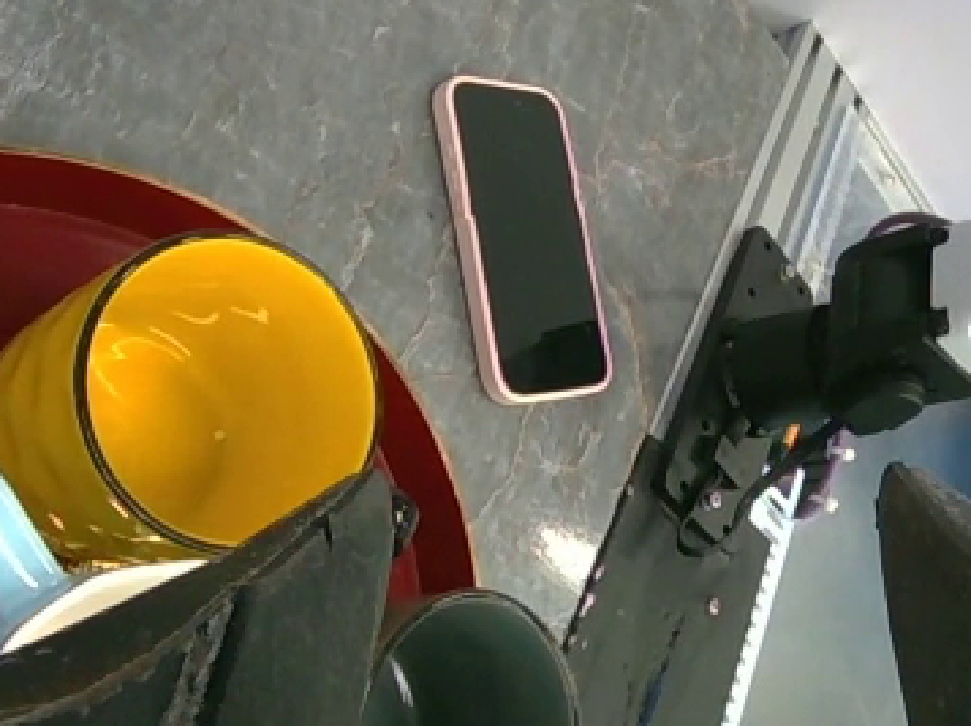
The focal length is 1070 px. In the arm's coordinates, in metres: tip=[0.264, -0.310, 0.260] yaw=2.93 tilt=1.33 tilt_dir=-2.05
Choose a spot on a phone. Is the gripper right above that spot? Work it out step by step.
Phone: pixel (526, 232)
Going straight down, the gripper lands at: (15, 608)
Error right in the image: about 0.187 m
Error up in the image: about 0.183 m
Image right, in the arm's axes = (cos(yaw), sin(yaw)) = (cos(2.93), sin(2.93)) = (-0.978, 0.210)
Image up, in the arm's axes = (-sin(yaw), cos(yaw)) = (-0.210, -0.978)
Move = error right * image right + error up * image up = 0.187 * (-0.978, 0.210) + 0.183 * (-0.210, -0.978) = (-0.221, -0.140) m
New position = tip + move = (0.264, -0.310) + (-0.221, -0.140) = (0.043, -0.450) m
Length of the move = sqrt((-0.221)^2 + (-0.140)^2) = 0.262 m
Lined up (within 0.02 m)? 0.262 >= 0.02, so no
